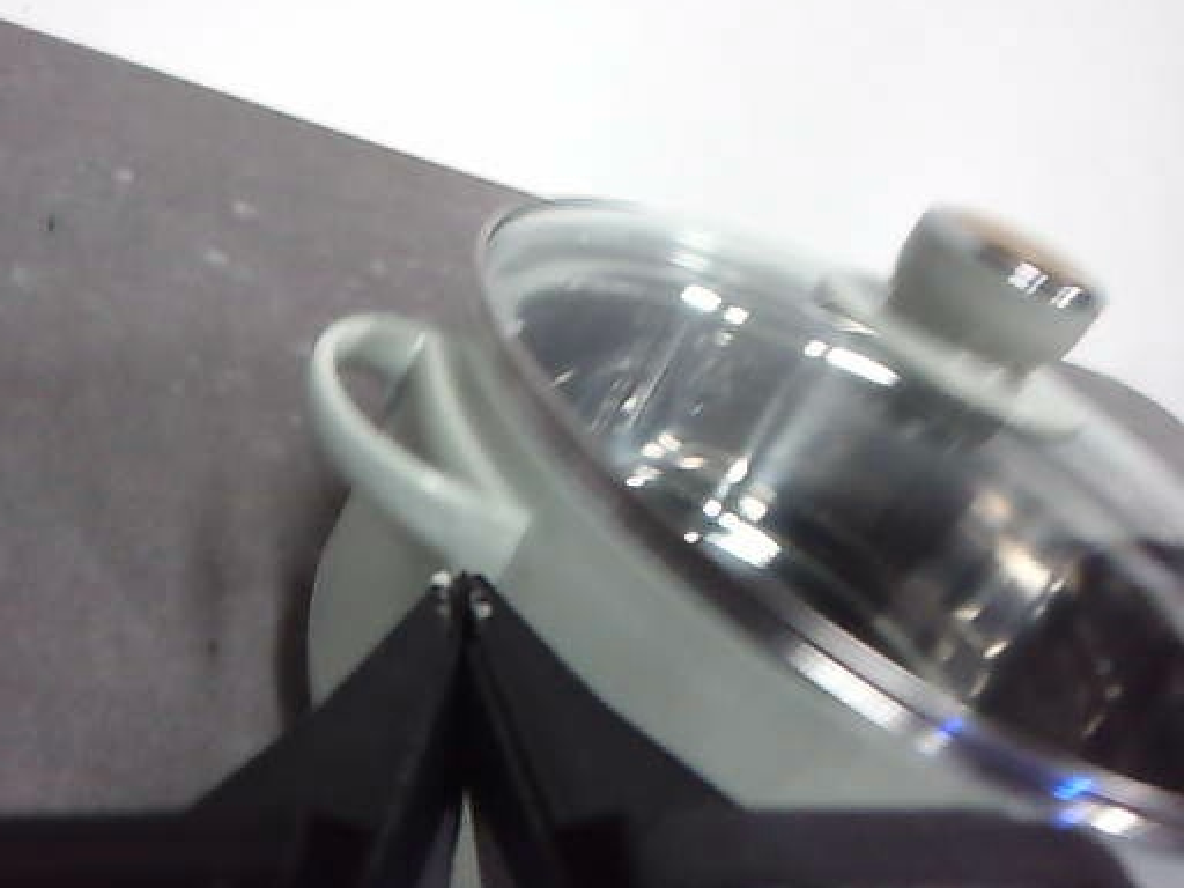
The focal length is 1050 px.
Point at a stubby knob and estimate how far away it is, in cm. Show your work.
Location: (995, 294)
Edges: (964, 349), (1023, 237)
Apparent size = sqrt((1023 - 964)^2 + (349 - 237)^2) = 127 px
Actual size: about 3.1 cm
Distance from the camera = focal length * actual size / apparent size = 1050 * 3.1 / 127 = 25.6 cm
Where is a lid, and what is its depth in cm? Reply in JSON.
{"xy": [771, 477], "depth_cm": 35.4}
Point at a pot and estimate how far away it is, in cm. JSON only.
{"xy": [738, 581], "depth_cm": 17.7}
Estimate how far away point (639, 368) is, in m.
0.345
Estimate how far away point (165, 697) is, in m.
0.289
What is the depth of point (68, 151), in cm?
56.0
